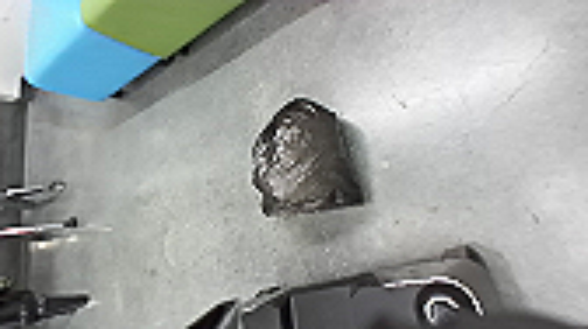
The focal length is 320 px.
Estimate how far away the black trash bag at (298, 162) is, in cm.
87.5
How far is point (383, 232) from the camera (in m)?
0.895
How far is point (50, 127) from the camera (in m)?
2.403
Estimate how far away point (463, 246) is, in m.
0.710
